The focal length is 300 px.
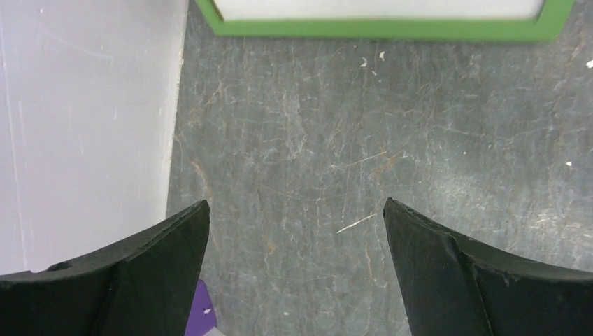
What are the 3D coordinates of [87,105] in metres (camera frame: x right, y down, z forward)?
(-0.325, -0.097, 0.456)

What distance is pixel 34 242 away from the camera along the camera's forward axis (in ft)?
1.516

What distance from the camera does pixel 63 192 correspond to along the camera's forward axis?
18.58 inches

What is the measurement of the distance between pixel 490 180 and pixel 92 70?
0.561 meters

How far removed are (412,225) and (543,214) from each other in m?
0.314

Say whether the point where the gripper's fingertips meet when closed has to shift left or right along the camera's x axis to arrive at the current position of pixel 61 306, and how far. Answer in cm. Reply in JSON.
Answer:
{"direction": "left", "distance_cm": 4.3}

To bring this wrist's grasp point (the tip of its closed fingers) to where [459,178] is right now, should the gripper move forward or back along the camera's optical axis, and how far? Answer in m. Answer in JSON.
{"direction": "forward", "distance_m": 0.214}

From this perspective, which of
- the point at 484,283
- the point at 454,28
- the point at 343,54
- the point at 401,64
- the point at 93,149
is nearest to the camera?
the point at 484,283

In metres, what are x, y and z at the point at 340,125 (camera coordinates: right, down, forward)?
(0.055, -0.061, 0.422)

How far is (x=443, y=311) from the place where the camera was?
90 millimetres

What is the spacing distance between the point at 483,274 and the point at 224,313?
2.137ft

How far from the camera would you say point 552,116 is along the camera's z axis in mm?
310

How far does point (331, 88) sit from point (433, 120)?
0.141m

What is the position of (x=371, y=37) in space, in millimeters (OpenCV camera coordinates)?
(88, -165, 378)

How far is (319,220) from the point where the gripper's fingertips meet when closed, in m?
0.327

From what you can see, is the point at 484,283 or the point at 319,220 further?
the point at 319,220

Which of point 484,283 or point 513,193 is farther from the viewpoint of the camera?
point 513,193

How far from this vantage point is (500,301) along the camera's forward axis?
0.211 feet

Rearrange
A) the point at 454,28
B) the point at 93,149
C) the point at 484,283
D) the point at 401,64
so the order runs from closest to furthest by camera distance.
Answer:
the point at 484,283, the point at 454,28, the point at 401,64, the point at 93,149

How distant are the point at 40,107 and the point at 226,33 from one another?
278 millimetres

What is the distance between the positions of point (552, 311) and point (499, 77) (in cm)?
34.4

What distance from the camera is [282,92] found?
0.456m

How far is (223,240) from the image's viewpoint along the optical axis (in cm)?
58.2

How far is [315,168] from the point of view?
0.455 m

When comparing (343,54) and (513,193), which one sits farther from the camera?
(343,54)

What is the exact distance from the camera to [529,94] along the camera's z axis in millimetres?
316

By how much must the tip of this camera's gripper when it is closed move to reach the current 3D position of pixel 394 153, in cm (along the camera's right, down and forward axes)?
(12.3, -3.9, 24.6)
